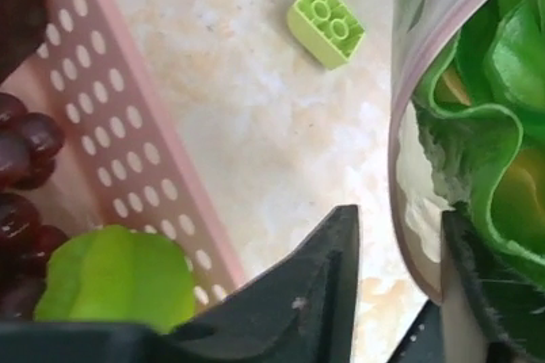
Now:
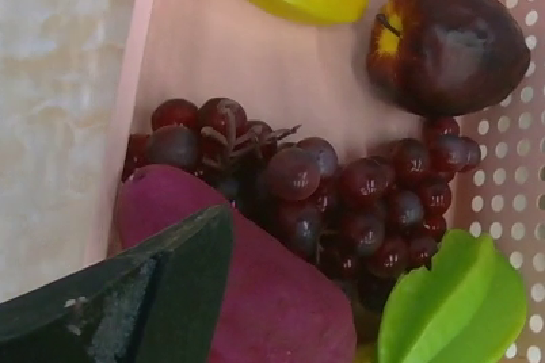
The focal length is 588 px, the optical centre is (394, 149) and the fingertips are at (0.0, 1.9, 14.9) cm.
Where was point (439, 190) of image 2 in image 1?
[6, 215]
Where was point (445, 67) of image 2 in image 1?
out of view
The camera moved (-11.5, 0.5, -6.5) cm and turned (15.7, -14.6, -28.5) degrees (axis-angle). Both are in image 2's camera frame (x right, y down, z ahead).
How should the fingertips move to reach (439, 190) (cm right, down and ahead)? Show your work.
In image 1: (6, 215)
Lens distortion: small
Corrected for the turn = (6, 215) rotated by (-15.7, 14.6, 28.5) degrees = (159, 217)
Parallax in x = 159 - 439 = -280 px
Pixels from centre = 159 - 394 = -235 px
Depth = (focal length * move right - pixels from centre * move ahead) / parallax = (588 * (-11.5) - (-235) * (-6.5)) / (-280) = (-6762 - 1527.5) / (-280) = -8289.5 / (-280) = 29.6 cm
Right of the camera = (x - centre x) * depth / focal length = (439 - 394) * 29.6 / 588 = 2.3 cm
Down from the camera = (y - centre y) * depth / focal length = (190 - 149) * 29.6 / 588 = 2.1 cm
Offset = (right, down, depth) - fingertips = (2.3, 2.1, 29.6) - (0.0, 1.9, 14.9) = (2.3, 0.2, 14.7) cm
Between the fingers? no
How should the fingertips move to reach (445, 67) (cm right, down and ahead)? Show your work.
In image 1: out of view, so can't triangulate
Estimated depth ≈ 27.4 cm
Right of the camera = (x - centre x) * depth / focal length = (445 - 394) * 27.4 / 588 = 2.4 cm
Down from the camera = (y - centre y) * depth / focal length = (67 - 149) * 27.4 / 588 = -3.8 cm
Offset = (right, down, depth) - fingertips = (2.4, -3.8, 27.4) - (0.0, 1.9, 14.9) = (2.4, -5.7, 12.5) cm
Between the fingers? no
